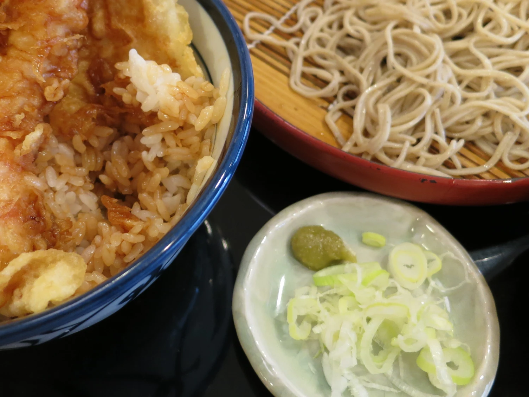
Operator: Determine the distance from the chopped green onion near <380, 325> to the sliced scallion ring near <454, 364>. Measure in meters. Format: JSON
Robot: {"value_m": 0.024}
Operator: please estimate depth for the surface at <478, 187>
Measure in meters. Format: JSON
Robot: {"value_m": 0.210}
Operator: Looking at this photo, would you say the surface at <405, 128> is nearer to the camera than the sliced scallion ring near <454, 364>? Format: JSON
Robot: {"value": false}
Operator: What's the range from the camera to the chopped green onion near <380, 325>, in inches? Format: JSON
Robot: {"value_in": 7.9}
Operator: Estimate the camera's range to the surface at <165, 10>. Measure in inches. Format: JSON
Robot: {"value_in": 7.6}
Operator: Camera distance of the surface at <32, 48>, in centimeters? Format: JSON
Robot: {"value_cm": 18.4}
